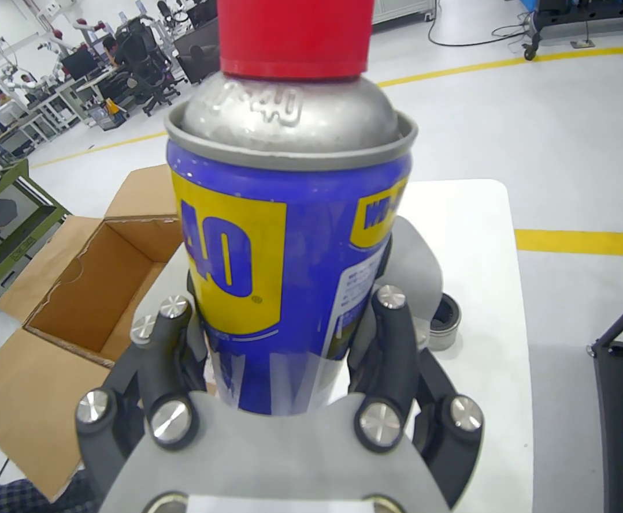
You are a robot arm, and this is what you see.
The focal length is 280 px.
Query: So how far away from us is the point at (310, 502) in this picture?
A: 3.6 inches B: 2.0 inches
Result: B
Query: the depth at the point at (544, 356)?
A: 35.1 inches B: 23.6 inches
Result: A
Query: Between the point at (115, 182) and the point at (544, 356), what's the distance?
A: 239.4 inches B: 128.5 inches
Result: B
